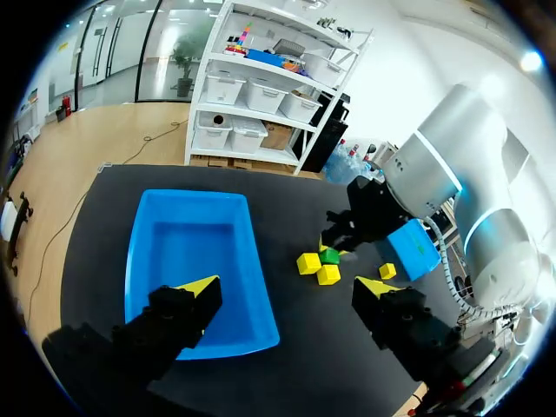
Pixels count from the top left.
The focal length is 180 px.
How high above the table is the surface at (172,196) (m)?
0.068 m.

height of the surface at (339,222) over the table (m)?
0.111 m.

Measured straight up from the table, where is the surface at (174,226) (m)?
0.000 m.

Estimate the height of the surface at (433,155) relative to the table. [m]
0.283 m.

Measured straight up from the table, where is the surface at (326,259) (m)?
0.026 m.

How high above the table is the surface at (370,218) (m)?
0.151 m.

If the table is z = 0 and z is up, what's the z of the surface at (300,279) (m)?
0.000 m.

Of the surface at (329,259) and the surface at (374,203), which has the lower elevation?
The surface at (329,259).

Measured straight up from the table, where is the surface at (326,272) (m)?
0.029 m.

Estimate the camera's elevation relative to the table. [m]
0.279 m.

